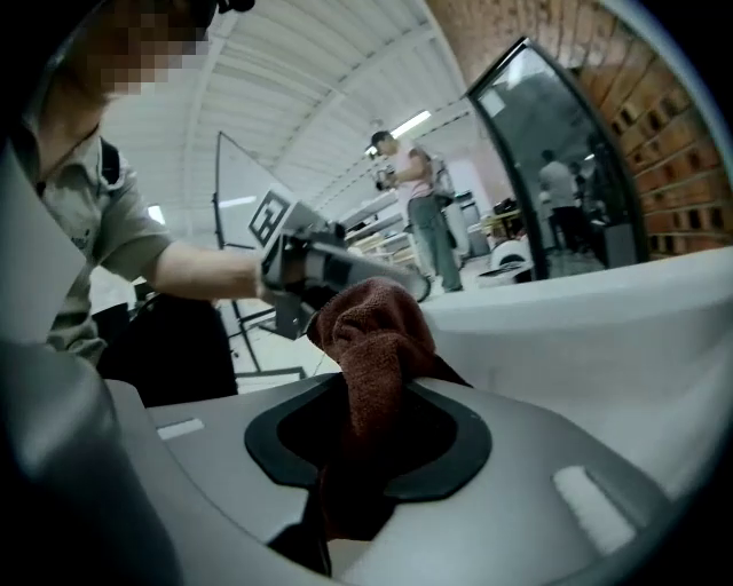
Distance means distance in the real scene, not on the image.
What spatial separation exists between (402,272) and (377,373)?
0.071 m

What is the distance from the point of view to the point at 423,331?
0.104m

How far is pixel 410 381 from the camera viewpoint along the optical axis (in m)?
0.088

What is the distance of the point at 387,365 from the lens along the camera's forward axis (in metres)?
0.087

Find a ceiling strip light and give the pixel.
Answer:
(412, 121)

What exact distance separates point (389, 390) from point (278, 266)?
0.128m

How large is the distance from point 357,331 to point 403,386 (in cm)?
4.0

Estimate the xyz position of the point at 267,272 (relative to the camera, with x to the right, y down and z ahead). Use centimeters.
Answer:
(-9.3, -1.4, 14.6)

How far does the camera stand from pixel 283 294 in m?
0.171

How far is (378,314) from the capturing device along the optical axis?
0.098 metres

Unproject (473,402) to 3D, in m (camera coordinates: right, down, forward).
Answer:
(0.048, 0.052, 0.063)

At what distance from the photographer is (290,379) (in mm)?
831

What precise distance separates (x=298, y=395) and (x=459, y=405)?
0.243ft

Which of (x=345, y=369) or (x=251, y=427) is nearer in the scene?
(x=251, y=427)

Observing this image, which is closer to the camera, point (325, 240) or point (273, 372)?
point (325, 240)

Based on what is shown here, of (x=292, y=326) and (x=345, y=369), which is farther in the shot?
(x=292, y=326)

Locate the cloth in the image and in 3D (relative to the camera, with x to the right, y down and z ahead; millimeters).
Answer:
[367, 326], at (-1, 22, 97)

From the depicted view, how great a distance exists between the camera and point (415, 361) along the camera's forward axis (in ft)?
0.316

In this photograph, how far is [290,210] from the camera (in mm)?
138
